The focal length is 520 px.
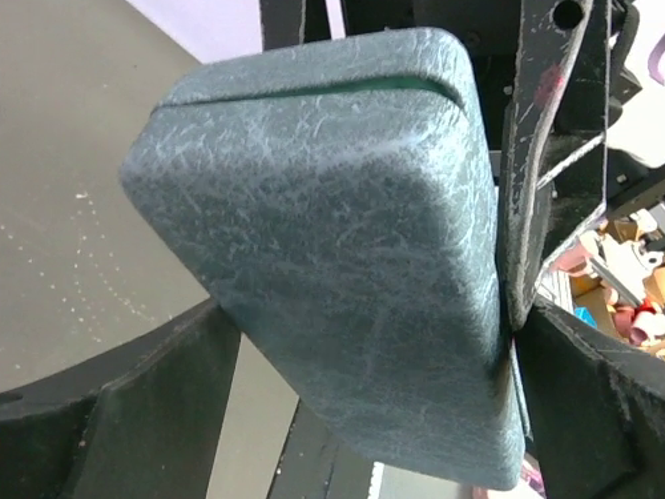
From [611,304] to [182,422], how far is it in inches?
110.55

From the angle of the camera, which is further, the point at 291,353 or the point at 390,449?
the point at 390,449

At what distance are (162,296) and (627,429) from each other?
52.4cm

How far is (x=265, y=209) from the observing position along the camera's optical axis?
0.092m

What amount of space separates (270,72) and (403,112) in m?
0.032

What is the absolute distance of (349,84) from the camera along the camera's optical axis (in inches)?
3.47

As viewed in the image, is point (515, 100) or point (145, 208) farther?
point (515, 100)

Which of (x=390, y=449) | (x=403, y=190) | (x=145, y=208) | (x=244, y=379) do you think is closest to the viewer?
(x=403, y=190)

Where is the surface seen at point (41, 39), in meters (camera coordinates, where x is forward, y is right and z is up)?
(0.620, -0.338, 0.246)

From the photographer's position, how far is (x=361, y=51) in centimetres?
9.2

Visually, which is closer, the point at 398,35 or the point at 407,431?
the point at 398,35

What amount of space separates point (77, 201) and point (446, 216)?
1.782 feet

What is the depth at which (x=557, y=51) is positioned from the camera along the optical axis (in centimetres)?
12.6

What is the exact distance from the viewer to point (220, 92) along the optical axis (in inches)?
3.91

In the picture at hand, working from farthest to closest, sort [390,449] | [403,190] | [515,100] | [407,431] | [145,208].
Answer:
[390,449] > [407,431] > [515,100] > [145,208] > [403,190]

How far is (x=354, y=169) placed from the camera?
0.258 ft

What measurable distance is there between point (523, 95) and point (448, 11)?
5.5cm

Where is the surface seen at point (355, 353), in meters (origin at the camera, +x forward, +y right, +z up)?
(0.129, 0.006, -0.025)

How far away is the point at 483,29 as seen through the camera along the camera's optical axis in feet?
0.530

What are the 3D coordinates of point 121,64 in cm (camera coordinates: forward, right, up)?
(67.8, -27.0, 23.8)

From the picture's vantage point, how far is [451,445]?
0.521 feet

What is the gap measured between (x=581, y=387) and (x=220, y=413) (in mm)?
87

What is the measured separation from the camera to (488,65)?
17.2 centimetres
